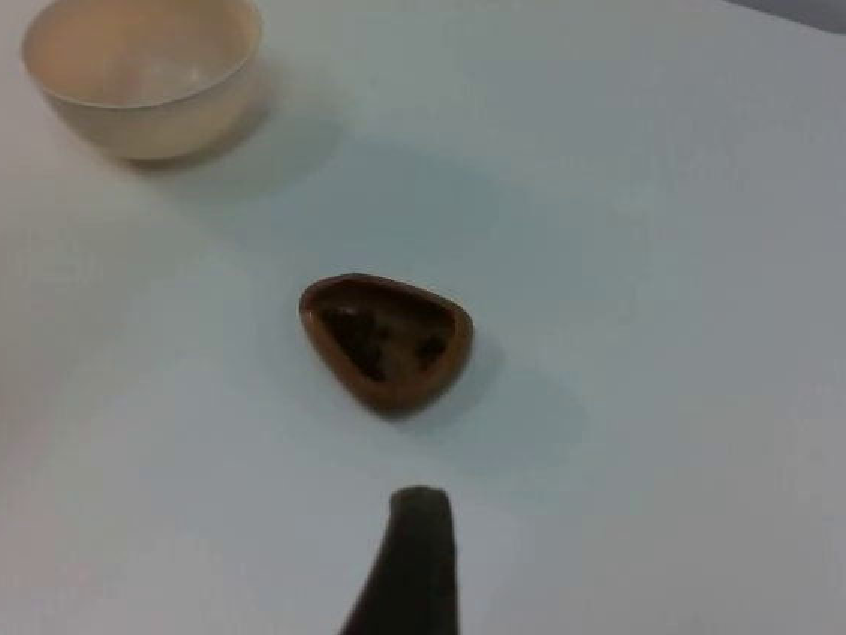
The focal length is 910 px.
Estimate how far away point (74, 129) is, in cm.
55.0
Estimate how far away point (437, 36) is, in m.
0.673
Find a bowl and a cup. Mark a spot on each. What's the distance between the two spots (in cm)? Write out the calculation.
Bowl: at (144, 59), depth ≈ 62.6 cm
Cup: at (385, 340), depth ≈ 47.9 cm
Difference in the image plane ≈ 24.6 cm
Depth difference = 62.6 − 47.9 = 14.7 cm
Distance = √(difference in the image plane² + depth difference²) = √(24.6² + 14.7²) = 28.7 cm
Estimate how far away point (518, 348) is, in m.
0.484
